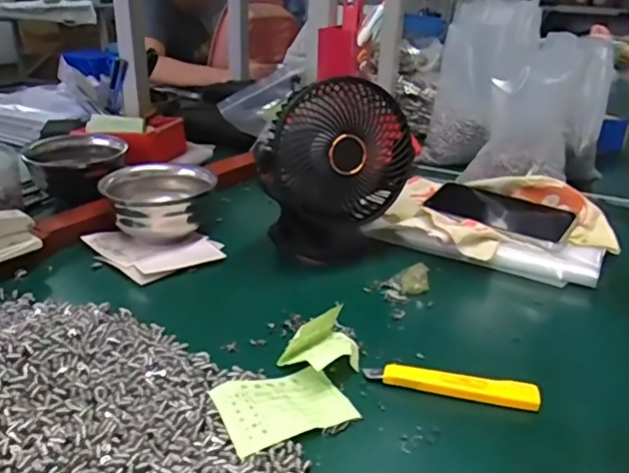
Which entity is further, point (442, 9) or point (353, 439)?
point (442, 9)

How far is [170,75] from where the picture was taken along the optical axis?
4.312ft

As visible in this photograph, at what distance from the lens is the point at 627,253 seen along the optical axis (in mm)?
613

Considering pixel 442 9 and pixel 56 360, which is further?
pixel 442 9

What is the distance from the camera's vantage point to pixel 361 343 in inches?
18.81

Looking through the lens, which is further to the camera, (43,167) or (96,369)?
(43,167)

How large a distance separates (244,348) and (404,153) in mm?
261

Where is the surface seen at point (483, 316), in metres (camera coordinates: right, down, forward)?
(0.174, 0.082, 0.575)

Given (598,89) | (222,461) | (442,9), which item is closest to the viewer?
(222,461)

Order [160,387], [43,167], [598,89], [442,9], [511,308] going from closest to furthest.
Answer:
[160,387], [511,308], [43,167], [598,89], [442,9]

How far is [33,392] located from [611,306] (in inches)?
20.78

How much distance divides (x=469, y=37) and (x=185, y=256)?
55.1 cm

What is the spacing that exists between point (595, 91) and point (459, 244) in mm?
348

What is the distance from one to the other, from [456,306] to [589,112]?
38.0 cm

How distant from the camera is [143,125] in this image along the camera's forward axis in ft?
2.627

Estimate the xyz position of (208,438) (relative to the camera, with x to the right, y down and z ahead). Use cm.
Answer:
(-7.0, 13.5, 37.3)

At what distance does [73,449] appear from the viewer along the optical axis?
35.0 cm

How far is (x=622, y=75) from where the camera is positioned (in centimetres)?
208.8

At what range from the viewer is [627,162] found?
1045 mm

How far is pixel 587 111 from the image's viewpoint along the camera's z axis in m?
0.759

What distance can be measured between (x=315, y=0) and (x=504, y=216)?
368mm

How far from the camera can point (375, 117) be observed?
58.4 centimetres

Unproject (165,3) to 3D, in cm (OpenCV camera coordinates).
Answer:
(-39.9, -62.5, 150.2)
